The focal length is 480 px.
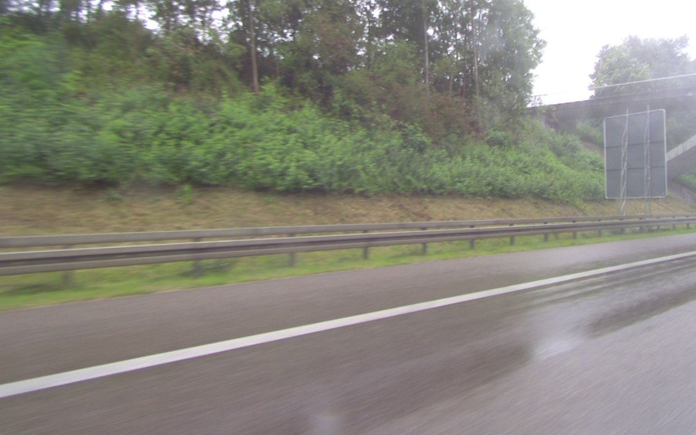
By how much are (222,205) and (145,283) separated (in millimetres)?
5515

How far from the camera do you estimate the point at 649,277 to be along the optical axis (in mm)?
8770

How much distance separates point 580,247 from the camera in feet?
47.6

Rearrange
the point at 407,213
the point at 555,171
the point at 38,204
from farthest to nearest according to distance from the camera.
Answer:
1. the point at 555,171
2. the point at 407,213
3. the point at 38,204

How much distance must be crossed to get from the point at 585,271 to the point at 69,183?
11982 millimetres

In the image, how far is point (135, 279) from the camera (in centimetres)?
915

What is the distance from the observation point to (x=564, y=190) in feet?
83.6

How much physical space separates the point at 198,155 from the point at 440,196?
980cm

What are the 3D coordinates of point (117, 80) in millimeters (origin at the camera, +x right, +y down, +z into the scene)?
(-7645, -4401, 16495)

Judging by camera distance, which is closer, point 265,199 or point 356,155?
point 265,199

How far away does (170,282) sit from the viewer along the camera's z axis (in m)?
8.37

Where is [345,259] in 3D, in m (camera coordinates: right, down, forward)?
(-0.05, 0.93, 11.08)

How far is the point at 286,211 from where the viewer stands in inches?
576

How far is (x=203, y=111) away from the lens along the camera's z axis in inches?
602

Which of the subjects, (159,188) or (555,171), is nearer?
(159,188)

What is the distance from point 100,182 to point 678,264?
1406 cm

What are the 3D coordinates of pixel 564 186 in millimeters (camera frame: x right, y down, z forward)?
(11935, -1625, 25645)

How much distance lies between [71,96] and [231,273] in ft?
32.7

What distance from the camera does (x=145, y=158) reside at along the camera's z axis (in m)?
13.1

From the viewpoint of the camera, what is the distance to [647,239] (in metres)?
17.6

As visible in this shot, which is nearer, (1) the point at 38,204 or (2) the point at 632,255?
(1) the point at 38,204

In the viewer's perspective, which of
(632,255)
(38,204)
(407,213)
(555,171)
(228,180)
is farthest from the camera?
(555,171)

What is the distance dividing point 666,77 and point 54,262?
5861cm
